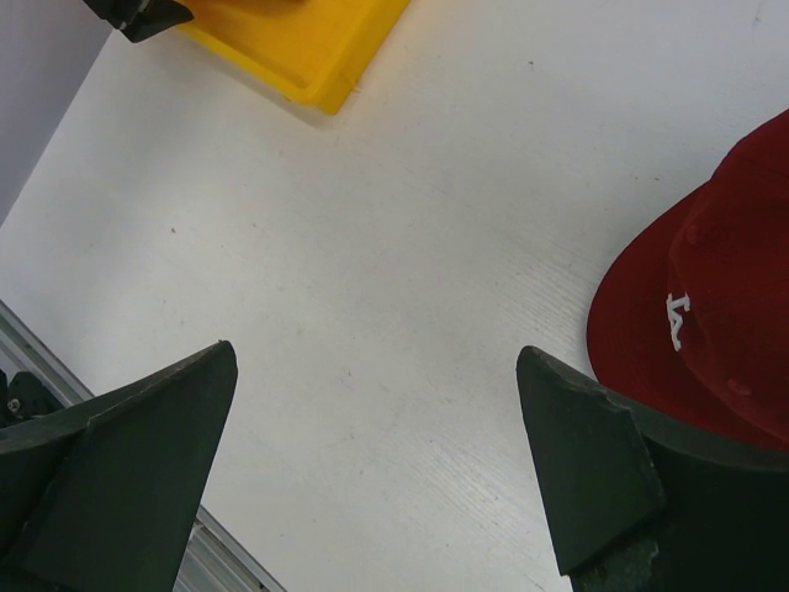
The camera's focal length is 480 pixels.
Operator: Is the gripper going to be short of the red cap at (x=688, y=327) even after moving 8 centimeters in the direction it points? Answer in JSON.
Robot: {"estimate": false}
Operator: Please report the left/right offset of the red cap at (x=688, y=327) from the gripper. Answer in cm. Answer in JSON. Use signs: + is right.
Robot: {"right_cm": 15}
